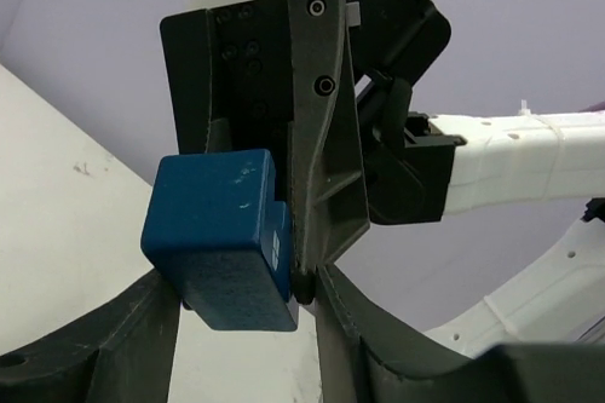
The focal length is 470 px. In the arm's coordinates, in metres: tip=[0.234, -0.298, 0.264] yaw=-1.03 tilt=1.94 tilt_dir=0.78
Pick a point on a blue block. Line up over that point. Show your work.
Blue block: at (218, 234)
Where the gripper would land: (241, 297)
Error right in the picture ~ -0.021 m
Error up in the picture ~ -0.025 m, ignoring height (the point only appears above the landing spot because of the viewpoint)
Picture right, in the arm's axes = (cos(yaw), sin(yaw)) = (cos(-1.03), sin(-1.03)) = (0.515, -0.857)
Picture up, in the arm's axes = (-sin(yaw), cos(yaw)) = (0.857, 0.515)
Move = error right * picture right + error up * picture up = -0.021 * (0.515, -0.857) + (-0.025) * (0.857, 0.515) = (-0.032, 0.005) m
New position = tip + move = (0.234, -0.298) + (-0.032, 0.005) = (0.202, -0.293) m
Length of the move = sqrt((-0.032)**2 + 0.005**2) = 0.032 m
Lined up to begin with (within 0.02 m)? 0.032 >= 0.02, so no
